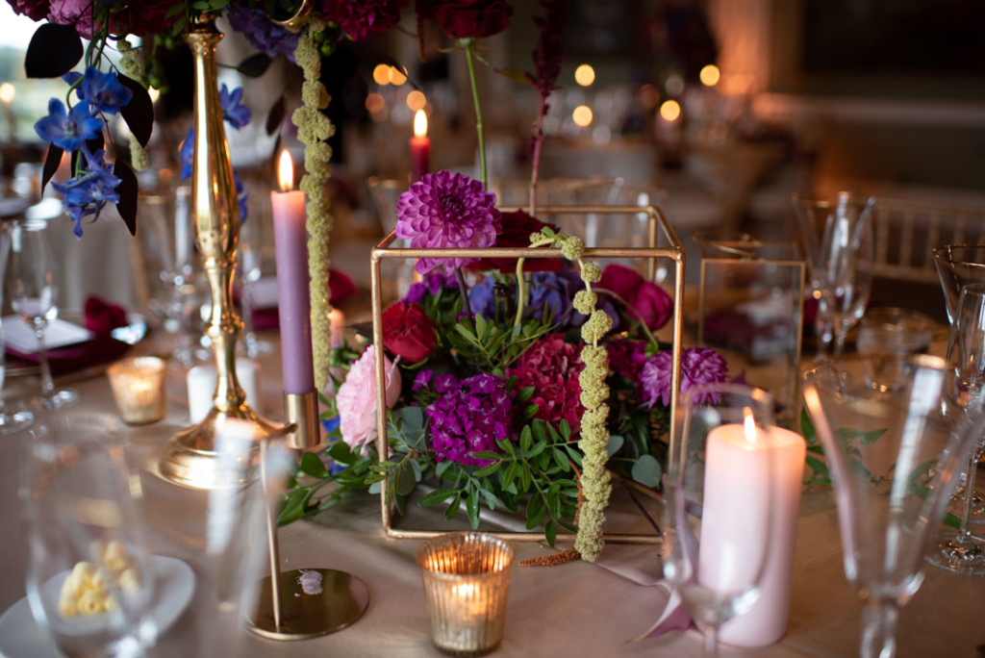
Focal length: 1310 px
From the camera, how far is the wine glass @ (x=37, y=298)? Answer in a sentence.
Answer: The camera is 125.8 cm from the wine glass @ (x=37, y=298).
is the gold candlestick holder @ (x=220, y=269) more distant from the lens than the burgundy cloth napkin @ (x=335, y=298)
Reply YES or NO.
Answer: NO
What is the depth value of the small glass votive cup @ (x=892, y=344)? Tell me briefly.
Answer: Looks like 132.0 cm.
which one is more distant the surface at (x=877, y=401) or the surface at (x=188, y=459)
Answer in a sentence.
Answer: I'd go with the surface at (x=188, y=459).
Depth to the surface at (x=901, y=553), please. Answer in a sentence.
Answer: Its depth is about 83.9 cm.
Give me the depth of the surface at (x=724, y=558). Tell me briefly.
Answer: About 84.8 cm.
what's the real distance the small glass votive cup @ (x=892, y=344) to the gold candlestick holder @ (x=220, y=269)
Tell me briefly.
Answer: Roughly 66.8 cm in a straight line.
